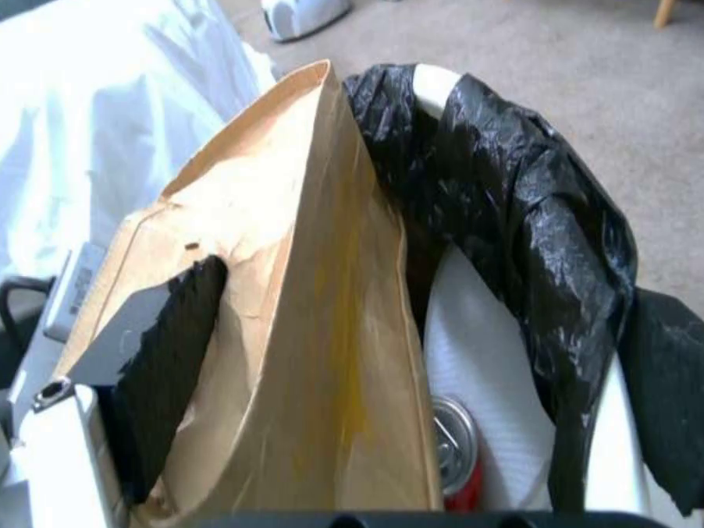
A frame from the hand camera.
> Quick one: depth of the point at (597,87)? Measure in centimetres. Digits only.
100.3
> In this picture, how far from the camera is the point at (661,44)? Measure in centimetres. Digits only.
103.4
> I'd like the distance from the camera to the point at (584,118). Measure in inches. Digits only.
37.0
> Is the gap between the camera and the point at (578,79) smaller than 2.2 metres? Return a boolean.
true
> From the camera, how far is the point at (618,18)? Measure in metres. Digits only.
1.192
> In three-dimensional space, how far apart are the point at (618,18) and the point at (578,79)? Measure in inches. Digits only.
12.5
